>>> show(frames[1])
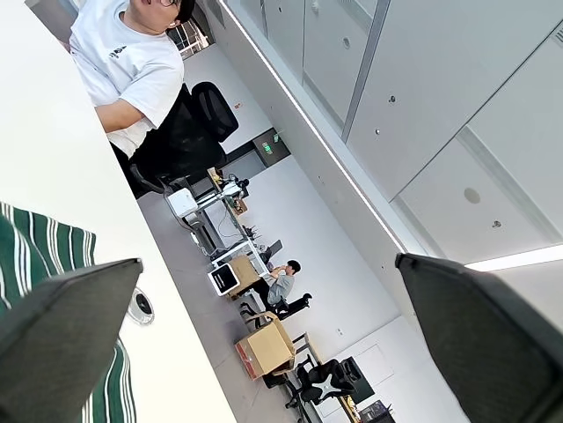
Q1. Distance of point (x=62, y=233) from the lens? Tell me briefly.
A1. The camera depth at point (x=62, y=233) is 11.5 inches.

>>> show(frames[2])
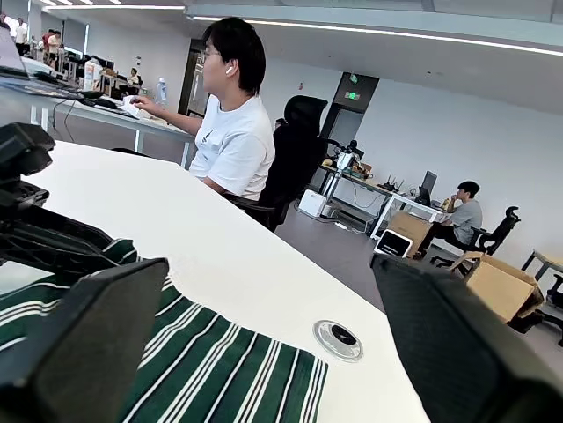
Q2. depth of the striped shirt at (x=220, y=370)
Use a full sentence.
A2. The camera depth at the striped shirt at (x=220, y=370) is 8.9 inches.

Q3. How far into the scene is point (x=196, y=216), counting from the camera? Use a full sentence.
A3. From where the picture was taken, point (x=196, y=216) is about 21.4 inches away.

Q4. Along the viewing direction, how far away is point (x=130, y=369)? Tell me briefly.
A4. In camera coordinates, point (x=130, y=369) has a depth of 2.9 inches.

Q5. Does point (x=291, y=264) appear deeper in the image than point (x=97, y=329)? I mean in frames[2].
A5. yes

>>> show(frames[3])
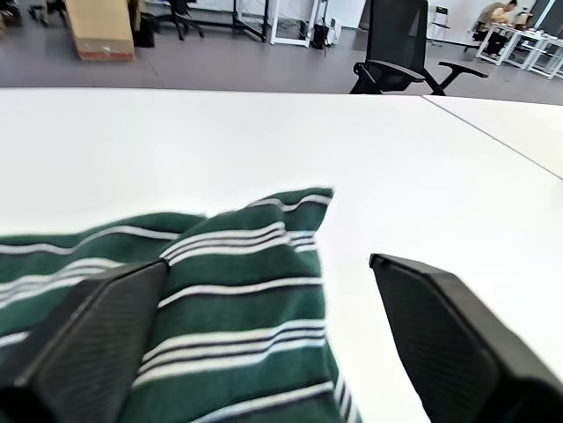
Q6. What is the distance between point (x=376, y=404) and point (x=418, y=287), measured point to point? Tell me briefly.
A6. Point (x=376, y=404) and point (x=418, y=287) sit about 2.8 inches from each other.

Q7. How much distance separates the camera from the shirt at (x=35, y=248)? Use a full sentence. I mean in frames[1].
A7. The camera is separated from the shirt at (x=35, y=248) by 9.8 inches.

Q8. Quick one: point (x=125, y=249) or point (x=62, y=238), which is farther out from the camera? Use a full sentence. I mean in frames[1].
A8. Out of point (x=62, y=238) and point (x=125, y=249), the one further from the camera is point (x=125, y=249).

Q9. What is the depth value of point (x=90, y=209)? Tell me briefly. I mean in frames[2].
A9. The camera is separated from point (x=90, y=209) by 17.0 inches.

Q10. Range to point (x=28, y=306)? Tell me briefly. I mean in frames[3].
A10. The camera sees point (x=28, y=306) at a depth of 4.8 inches.

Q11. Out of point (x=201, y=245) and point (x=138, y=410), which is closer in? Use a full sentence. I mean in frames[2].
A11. Measured from the camera, the closer of point (x=201, y=245) and point (x=138, y=410) is point (x=138, y=410).

